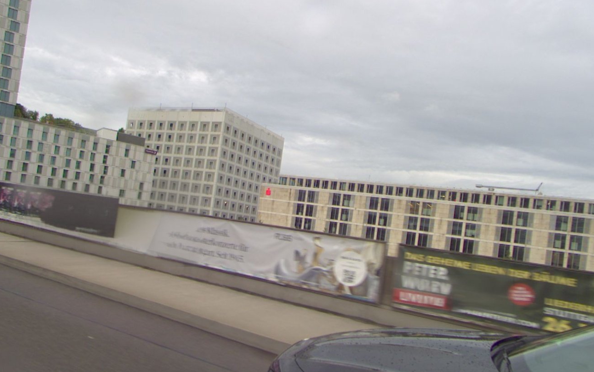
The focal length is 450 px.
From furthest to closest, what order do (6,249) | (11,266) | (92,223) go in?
(92,223), (6,249), (11,266)

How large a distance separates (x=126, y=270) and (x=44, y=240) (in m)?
3.38

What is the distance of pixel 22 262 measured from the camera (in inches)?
290

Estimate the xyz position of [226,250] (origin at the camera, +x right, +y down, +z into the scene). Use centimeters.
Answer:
(-132, 109, 780)

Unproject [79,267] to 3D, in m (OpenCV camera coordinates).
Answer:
(-3.88, 1.37, 7.52)

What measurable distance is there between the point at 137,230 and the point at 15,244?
2853mm

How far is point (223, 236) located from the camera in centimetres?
788

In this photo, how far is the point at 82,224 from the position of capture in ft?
30.9

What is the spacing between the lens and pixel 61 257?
327 inches

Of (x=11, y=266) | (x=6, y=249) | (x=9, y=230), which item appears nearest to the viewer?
(x=11, y=266)

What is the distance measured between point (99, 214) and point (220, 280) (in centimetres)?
331

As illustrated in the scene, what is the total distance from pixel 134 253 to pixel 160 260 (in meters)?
0.70

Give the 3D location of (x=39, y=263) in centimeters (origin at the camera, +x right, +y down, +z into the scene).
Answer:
(-447, 127, 729)

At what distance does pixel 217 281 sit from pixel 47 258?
10.6 feet

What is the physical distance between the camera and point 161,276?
25.8 ft

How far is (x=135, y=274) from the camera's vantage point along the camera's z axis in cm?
765

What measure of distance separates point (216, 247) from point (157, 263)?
4.78 ft

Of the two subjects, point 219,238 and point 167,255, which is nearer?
point 219,238

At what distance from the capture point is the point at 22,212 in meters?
10.3

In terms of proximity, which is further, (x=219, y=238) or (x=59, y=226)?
(x=59, y=226)

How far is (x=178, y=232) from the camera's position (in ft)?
27.3

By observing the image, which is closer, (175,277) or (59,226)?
(175,277)

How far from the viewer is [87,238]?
372 inches
